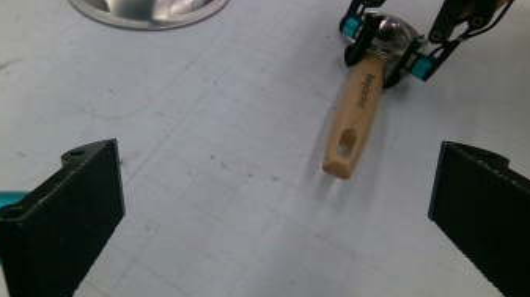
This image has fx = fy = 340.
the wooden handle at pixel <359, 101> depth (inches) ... 9
